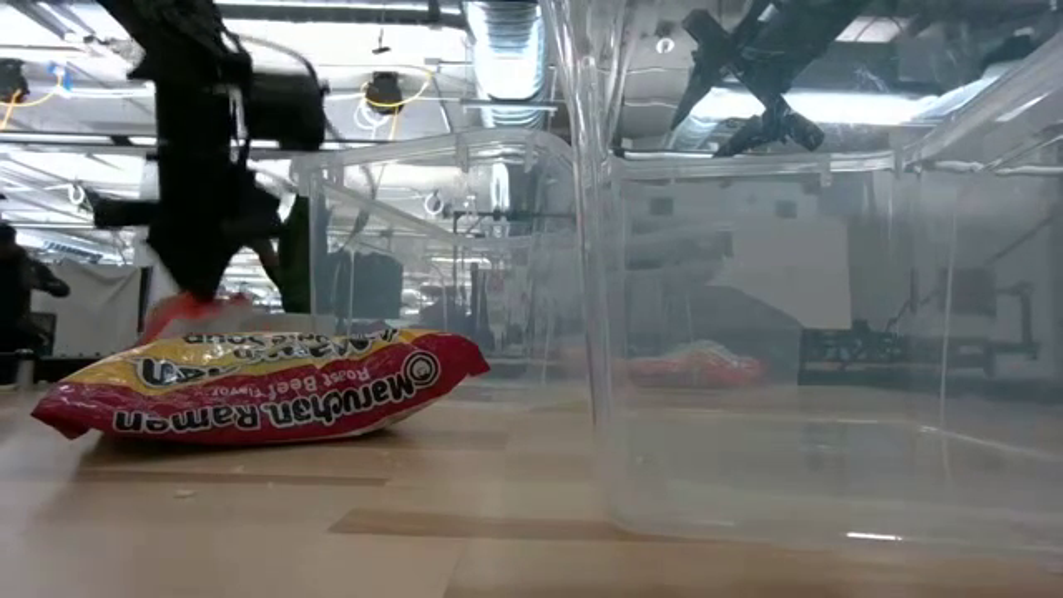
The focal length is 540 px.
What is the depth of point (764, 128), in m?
0.544
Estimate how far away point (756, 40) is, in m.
0.527
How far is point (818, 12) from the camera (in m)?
0.493
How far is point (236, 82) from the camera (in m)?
0.498
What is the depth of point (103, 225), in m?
0.488
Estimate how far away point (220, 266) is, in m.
0.502
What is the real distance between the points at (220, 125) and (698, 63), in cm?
45.8
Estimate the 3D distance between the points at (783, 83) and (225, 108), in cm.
51.4
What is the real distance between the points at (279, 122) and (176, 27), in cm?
10.1
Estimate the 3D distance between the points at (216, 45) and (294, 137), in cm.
9.1
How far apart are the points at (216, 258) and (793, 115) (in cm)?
58.0
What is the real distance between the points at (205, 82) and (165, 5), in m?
0.062
